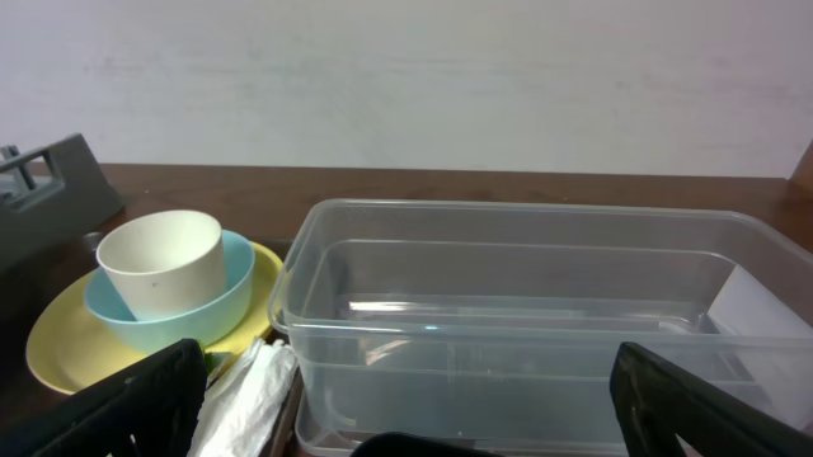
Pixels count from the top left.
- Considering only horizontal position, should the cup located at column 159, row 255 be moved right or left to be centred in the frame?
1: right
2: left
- 1
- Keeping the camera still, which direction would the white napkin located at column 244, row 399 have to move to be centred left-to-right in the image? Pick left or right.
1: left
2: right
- 2
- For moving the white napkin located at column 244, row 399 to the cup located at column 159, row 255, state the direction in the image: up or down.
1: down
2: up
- 2
